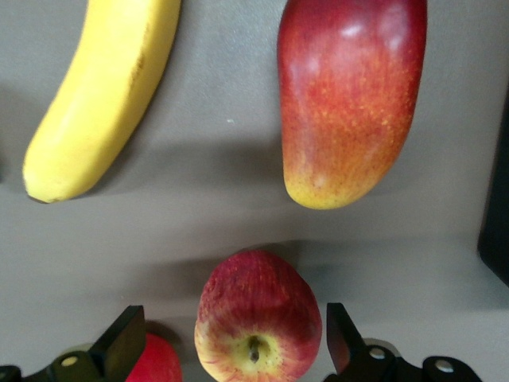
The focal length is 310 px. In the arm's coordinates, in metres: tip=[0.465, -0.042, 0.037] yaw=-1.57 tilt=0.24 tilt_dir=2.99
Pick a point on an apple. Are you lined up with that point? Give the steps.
Apple: at (259, 329)
Going straight down, the gripper lands at: (237, 311)
Gap right in the picture ≈ 0.012 m
Gap up in the picture ≈ 0.000 m
Picture right, in the arm's axes = (cos(yaw), sin(yaw)) = (cos(-1.57), sin(-1.57)) = (0.001, -1.000)
Picture up, in the arm's axes = (-sin(yaw), cos(yaw)) = (1.000, 0.001)
Move = gap right · picture right + gap up · picture up = 0.012 · (0.001, -1.000) + 0.000 · (1.000, 0.001) = (0.000, -0.012) m
New position = tip + move = (0.465, -0.042) + (0.000, -0.012) = (0.465, -0.054) m
Distance to move = √(0.000² + (-0.012)²) = 0.012 m
Lined up (within 0.02 m)? 0.012 < 0.02, so yes
